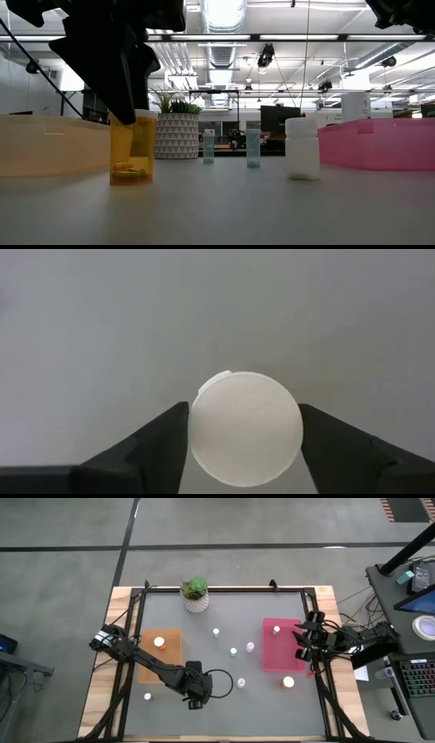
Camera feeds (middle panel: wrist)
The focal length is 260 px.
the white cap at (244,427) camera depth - 10cm
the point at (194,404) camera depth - 10cm
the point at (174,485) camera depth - 9cm
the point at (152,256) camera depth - 17cm
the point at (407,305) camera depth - 16cm
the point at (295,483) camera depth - 17cm
